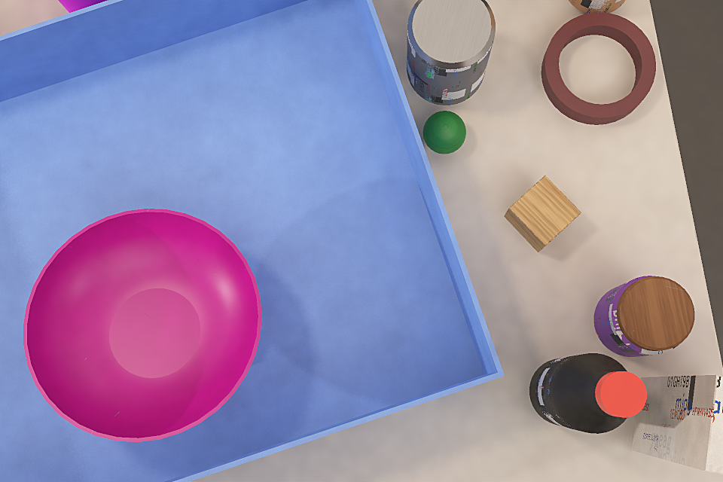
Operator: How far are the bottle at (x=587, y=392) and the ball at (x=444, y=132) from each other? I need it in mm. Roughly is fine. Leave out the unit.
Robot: 289
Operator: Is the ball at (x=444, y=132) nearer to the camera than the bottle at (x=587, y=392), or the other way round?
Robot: bottle
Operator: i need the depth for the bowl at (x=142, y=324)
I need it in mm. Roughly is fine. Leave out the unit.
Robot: 799
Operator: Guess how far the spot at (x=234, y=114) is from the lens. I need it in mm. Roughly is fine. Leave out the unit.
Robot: 884
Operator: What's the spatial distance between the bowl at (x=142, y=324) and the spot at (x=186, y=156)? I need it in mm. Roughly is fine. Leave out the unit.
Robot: 174
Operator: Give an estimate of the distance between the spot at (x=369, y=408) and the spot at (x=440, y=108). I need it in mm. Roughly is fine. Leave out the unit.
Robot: 289
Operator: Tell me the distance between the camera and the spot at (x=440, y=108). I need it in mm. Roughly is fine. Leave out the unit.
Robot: 880
